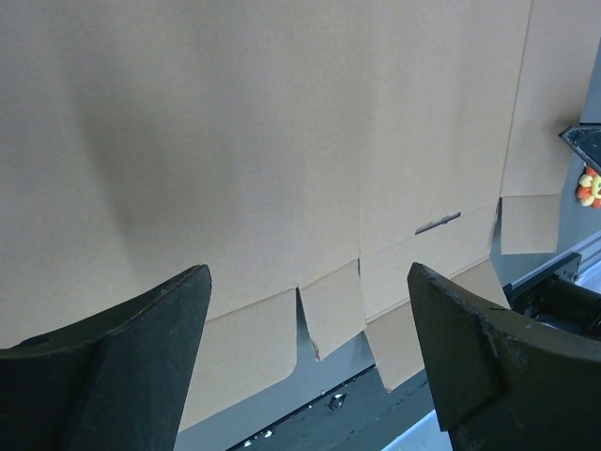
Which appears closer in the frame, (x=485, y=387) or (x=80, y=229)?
(x=485, y=387)

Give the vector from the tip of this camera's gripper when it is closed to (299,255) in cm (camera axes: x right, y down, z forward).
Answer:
(-0.5, -0.1, 8.7)

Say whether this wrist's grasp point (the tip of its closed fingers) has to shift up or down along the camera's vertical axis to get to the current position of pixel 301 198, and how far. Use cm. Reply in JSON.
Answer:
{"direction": "up", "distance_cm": 3.6}

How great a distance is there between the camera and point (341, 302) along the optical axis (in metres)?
0.27

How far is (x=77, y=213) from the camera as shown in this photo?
15.8 cm

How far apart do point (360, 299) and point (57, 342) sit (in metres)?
0.23

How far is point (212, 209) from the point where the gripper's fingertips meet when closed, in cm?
7.2

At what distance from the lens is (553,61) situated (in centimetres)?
33.6

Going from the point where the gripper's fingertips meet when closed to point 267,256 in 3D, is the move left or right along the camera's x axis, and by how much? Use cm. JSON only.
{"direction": "left", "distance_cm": 2.4}

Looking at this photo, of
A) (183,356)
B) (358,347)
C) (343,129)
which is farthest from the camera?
(358,347)

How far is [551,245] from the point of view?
0.41 meters

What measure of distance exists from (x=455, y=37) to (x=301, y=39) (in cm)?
12.9

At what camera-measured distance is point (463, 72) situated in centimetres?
27.0

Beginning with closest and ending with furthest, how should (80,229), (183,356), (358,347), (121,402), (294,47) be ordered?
(121,402) → (183,356) → (80,229) → (294,47) → (358,347)

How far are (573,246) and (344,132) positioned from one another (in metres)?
0.48

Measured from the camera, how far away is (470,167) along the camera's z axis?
314 mm

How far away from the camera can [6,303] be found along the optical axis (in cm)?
15.4

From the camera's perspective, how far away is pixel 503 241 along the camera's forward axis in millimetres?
385

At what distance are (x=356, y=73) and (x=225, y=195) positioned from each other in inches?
4.18

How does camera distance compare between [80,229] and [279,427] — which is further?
[279,427]

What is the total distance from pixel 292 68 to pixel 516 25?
212 millimetres

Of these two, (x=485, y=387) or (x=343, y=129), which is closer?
(x=485, y=387)

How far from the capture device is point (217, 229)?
19.8 centimetres

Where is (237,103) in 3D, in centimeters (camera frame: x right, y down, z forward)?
(-3.4, -6.1, 18.2)

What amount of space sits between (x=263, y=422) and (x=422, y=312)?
0.641 ft

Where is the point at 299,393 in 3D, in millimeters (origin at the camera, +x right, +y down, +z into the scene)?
(-5, 130, 284)

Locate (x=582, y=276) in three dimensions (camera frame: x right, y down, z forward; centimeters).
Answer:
(43.8, 8.0, 57.3)
